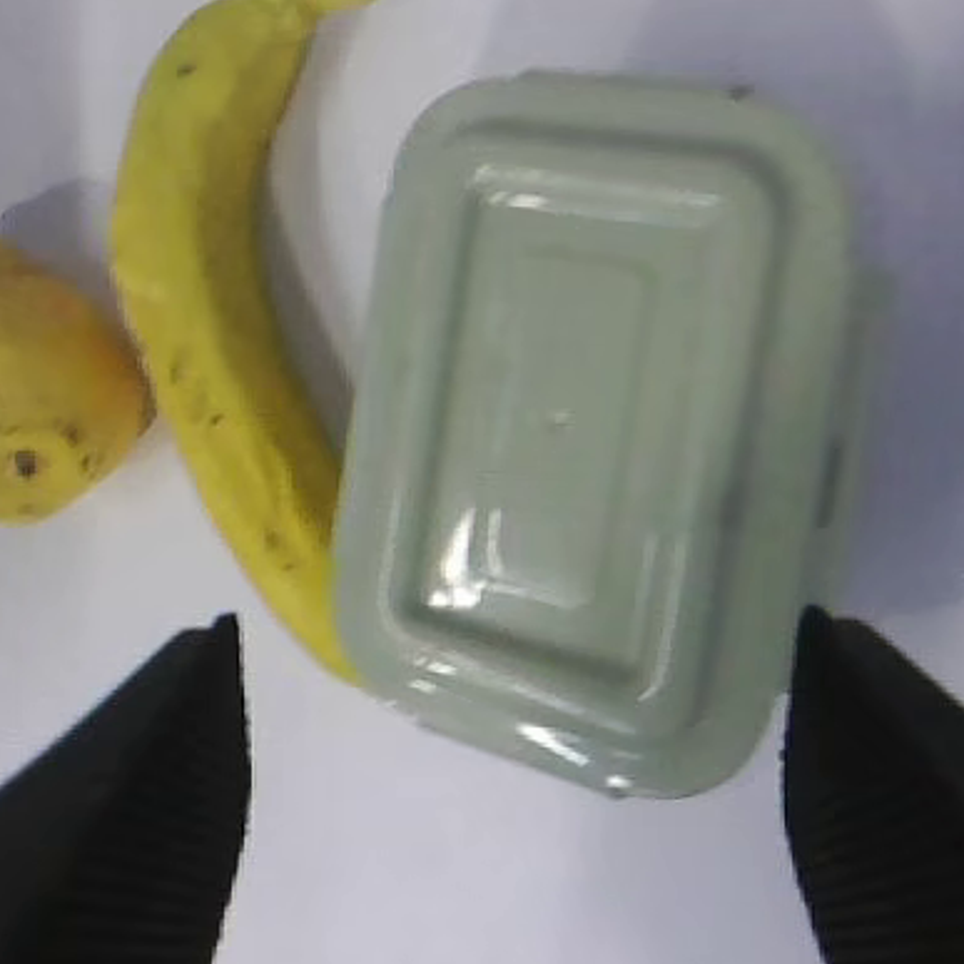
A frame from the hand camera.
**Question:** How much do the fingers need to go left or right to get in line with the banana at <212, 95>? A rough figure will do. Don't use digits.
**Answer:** Seventy-three millimetres to the left

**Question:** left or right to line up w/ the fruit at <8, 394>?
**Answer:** Left

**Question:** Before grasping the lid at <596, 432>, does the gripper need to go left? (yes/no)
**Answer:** No

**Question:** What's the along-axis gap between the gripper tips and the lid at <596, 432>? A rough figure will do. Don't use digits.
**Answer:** One hundred twenty-two millimetres

